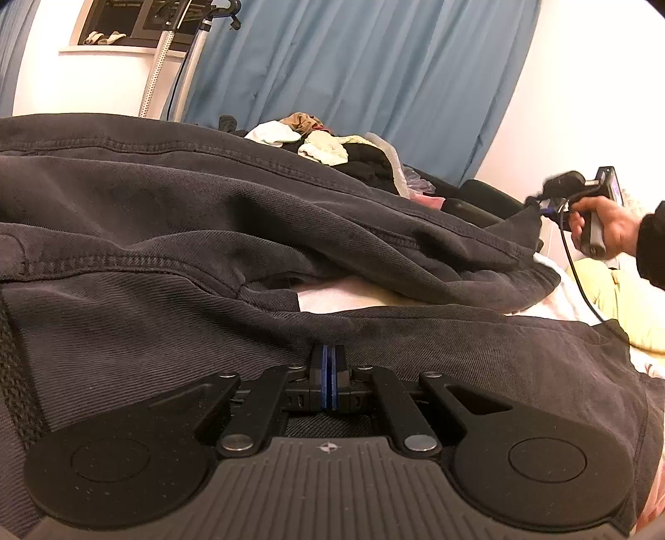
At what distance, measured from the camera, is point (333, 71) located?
1.199m

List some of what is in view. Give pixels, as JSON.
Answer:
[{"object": "bed", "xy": [345, 297]}, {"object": "dark grey garment", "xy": [258, 216]}]

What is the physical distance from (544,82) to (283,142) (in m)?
1.586

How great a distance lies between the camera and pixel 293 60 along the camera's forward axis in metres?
1.127

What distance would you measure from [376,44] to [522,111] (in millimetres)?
970

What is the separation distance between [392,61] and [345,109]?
351mm

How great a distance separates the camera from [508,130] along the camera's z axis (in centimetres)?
150.4

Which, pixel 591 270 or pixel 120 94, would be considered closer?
pixel 591 270

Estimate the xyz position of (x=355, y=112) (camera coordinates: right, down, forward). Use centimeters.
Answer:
(12.2, -80.7, 134.8)

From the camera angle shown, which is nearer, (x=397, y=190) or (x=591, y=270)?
(x=591, y=270)

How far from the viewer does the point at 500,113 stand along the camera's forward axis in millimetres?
1509

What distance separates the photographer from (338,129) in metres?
1.379

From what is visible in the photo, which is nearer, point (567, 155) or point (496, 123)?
point (567, 155)

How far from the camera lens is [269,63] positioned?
1.094 meters

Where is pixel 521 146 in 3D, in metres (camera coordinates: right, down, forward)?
(1.105, -0.761, 1.420)

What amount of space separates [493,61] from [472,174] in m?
0.761

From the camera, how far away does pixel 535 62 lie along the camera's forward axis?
48.96 inches

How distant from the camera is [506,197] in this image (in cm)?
143.1
